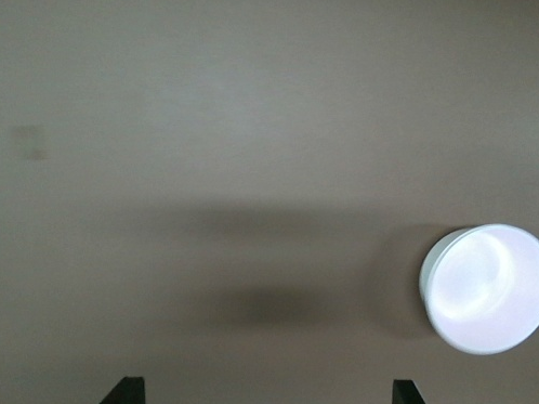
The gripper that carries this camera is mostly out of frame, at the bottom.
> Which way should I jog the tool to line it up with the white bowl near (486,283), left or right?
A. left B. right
B
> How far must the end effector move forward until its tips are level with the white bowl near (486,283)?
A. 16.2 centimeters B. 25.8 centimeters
B
